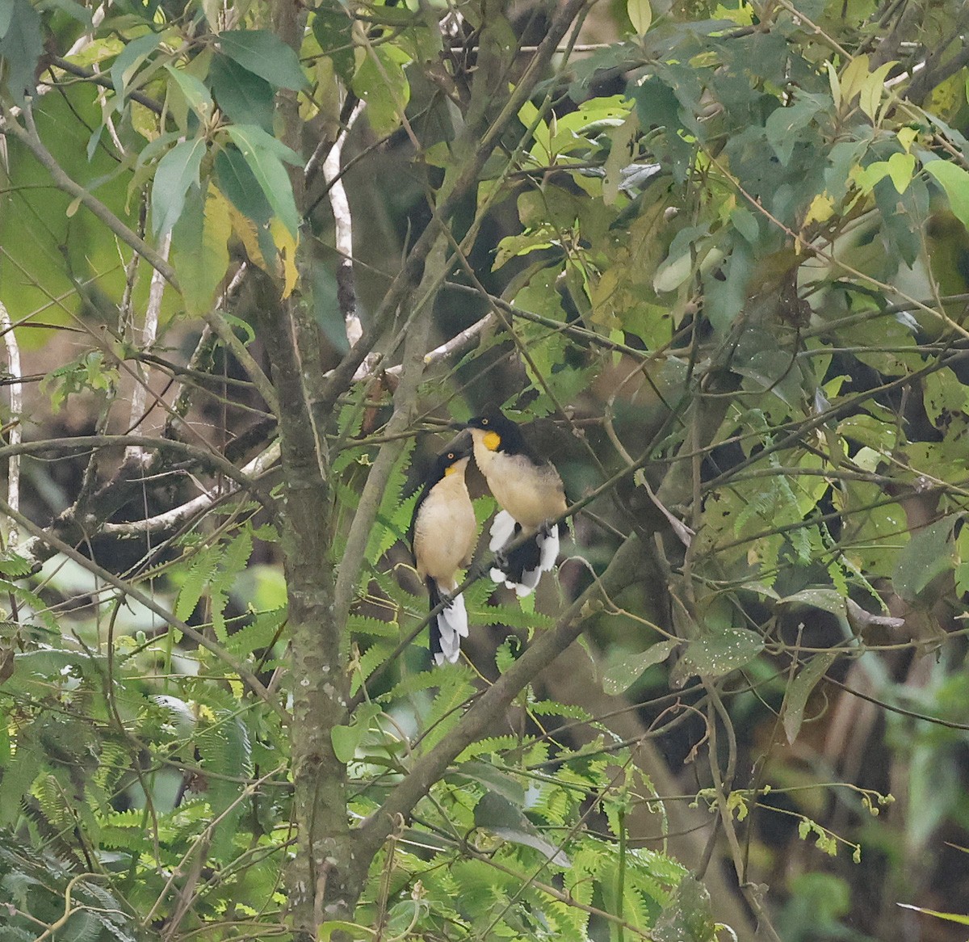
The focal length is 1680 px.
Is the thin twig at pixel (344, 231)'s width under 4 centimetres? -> Yes
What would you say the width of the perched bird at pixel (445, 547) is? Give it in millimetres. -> Approximately 58 millimetres
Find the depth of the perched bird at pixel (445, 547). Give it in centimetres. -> Approximately 156.9 centimetres
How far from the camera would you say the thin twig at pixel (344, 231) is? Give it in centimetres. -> Approximately 182.7 centimetres
